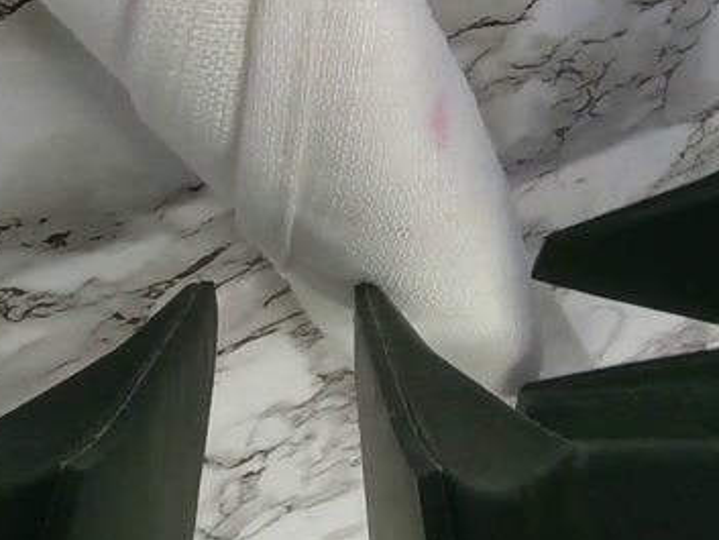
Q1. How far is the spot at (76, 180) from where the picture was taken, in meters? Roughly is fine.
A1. About 0.15 meters.

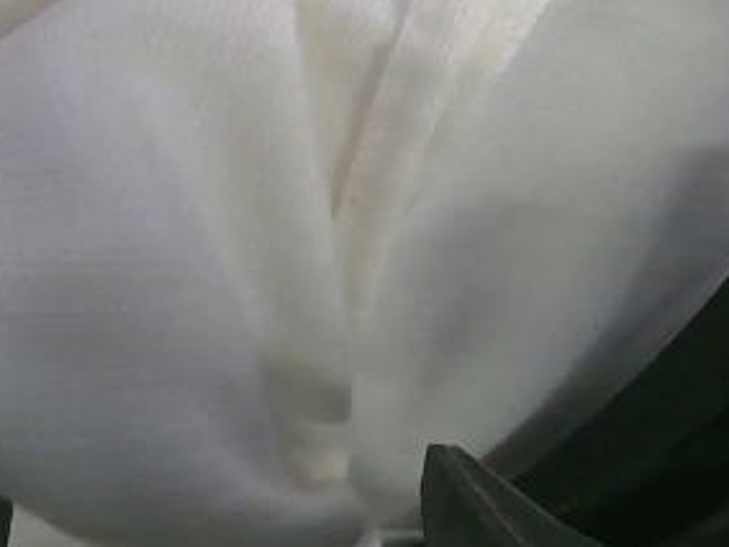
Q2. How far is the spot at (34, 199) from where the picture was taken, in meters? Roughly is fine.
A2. About 0.11 meters.

